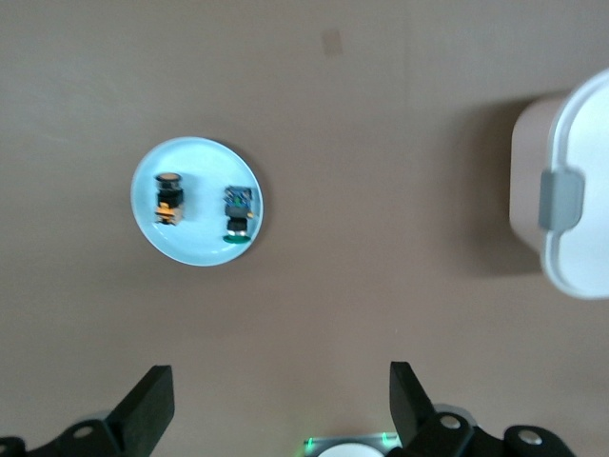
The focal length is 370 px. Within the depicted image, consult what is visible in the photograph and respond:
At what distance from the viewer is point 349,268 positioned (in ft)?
1.84

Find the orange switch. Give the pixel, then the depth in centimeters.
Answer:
(168, 198), 50.0 centimeters

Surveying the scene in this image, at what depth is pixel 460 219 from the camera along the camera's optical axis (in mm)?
535

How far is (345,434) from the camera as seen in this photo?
65.9 centimetres

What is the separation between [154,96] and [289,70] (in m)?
0.19

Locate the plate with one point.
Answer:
(200, 249)

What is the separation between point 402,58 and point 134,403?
48.5 centimetres

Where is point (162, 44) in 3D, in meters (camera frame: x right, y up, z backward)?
(-0.189, 0.244, -0.475)

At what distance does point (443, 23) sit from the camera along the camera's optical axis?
18.09 inches

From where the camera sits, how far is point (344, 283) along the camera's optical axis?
0.57 metres

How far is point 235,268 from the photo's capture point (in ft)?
1.86

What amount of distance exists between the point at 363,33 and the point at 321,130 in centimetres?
13.1

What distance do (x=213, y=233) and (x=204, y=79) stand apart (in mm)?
214

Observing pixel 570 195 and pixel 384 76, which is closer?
pixel 570 195

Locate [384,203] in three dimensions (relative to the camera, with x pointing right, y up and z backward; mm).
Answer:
(111, 42, -531)

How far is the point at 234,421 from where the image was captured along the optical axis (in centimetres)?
65.6

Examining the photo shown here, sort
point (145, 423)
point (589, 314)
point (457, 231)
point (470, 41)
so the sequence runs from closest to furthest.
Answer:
1. point (145, 423)
2. point (470, 41)
3. point (457, 231)
4. point (589, 314)

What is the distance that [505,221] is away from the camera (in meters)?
0.53

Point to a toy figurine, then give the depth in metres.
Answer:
[238, 212], 0.510 metres

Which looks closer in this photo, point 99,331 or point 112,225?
point 112,225
